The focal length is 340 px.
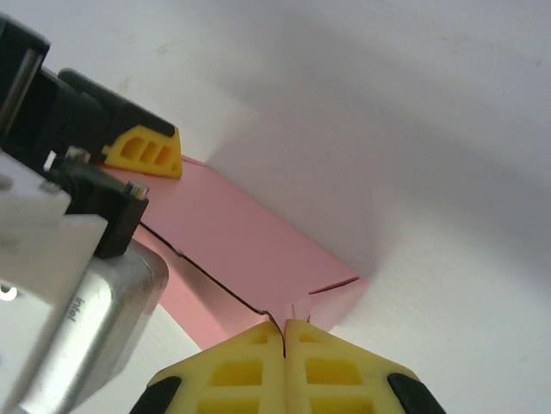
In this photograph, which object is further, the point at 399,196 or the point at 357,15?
the point at 357,15

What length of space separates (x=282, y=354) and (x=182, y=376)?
2.1 centimetres

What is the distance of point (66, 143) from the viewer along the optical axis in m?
0.11

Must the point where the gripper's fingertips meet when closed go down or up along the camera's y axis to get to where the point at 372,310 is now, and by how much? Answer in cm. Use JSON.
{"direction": "down", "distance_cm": 2.7}

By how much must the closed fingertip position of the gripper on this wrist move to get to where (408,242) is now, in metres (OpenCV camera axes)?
(0.077, -0.014, 0.106)

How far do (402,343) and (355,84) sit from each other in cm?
16.6

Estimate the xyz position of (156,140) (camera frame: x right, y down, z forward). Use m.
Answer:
(-0.054, -0.030, 0.149)

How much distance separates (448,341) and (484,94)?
14.3 cm

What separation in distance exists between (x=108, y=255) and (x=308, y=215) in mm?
146

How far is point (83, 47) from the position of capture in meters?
0.34

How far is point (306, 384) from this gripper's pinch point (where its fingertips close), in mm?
32

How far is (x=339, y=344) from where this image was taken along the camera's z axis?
3.00 inches

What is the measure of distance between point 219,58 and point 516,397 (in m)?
0.29

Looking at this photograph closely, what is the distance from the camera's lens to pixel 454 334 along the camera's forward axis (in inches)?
7.26

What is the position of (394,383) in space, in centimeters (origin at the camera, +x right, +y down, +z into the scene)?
(2.1, 3.2, 6.1)

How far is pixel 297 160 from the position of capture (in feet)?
0.77

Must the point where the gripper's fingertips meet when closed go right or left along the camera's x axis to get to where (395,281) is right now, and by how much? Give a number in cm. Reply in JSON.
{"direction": "right", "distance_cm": 6.9}

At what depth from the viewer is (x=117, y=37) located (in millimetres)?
326

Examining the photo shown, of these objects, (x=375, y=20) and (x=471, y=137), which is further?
(x=375, y=20)

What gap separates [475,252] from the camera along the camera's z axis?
18.6 centimetres

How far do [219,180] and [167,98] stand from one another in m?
0.10

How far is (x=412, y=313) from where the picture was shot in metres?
0.19

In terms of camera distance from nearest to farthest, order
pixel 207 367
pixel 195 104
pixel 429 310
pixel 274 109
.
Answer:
1. pixel 207 367
2. pixel 429 310
3. pixel 274 109
4. pixel 195 104

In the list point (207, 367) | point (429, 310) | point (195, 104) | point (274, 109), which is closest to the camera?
point (207, 367)

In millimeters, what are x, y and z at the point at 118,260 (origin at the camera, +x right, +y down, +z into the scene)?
(-46, 16, 96)

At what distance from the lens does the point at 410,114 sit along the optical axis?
0.686 feet
